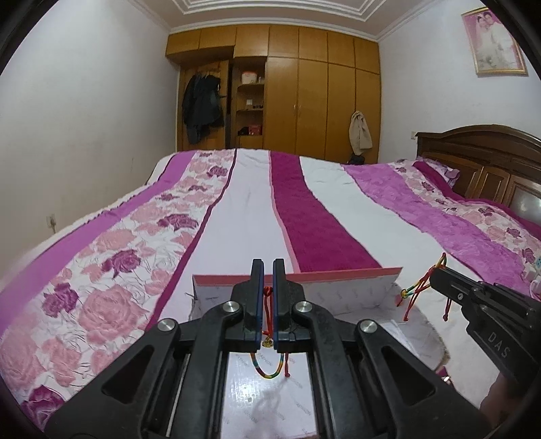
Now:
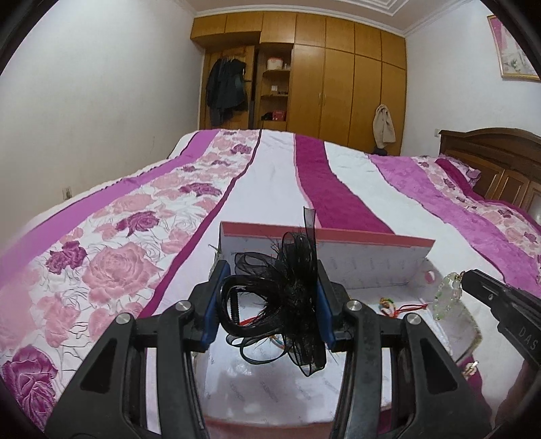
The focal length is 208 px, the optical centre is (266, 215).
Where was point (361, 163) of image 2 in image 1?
[337, 176]
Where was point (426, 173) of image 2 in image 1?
[404, 179]
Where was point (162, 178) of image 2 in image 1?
[141, 209]
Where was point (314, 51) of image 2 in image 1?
[288, 62]
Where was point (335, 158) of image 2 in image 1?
[311, 173]
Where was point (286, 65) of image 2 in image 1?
[261, 78]
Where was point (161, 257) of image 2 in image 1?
[146, 299]
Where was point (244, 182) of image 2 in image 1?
[220, 209]
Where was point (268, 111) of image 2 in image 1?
[244, 126]
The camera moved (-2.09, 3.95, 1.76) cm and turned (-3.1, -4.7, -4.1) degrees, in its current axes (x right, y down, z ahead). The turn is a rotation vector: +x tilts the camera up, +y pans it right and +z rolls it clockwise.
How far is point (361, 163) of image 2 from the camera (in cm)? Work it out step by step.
In image 1: (337, 176)
Lens distortion: too large to triangulate
Depth by eye ≈ 100.7 cm
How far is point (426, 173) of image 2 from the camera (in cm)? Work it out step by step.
In image 1: (404, 179)
Lens distortion: too large to triangulate
Depth by eye ≈ 100.2 cm
